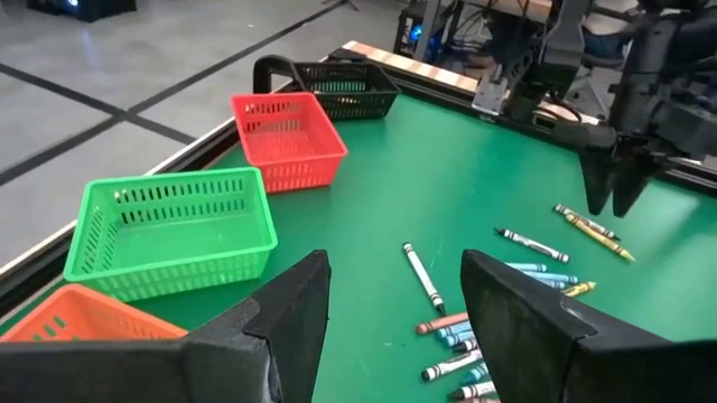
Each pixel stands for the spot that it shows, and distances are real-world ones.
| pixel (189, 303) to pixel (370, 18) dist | 131.1 inches |
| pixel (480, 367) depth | 12.3 inches |
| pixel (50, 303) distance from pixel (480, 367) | 12.7 inches |
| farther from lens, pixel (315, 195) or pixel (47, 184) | pixel (47, 184) |
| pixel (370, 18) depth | 124.3 inches |
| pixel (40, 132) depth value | 58.5 inches |
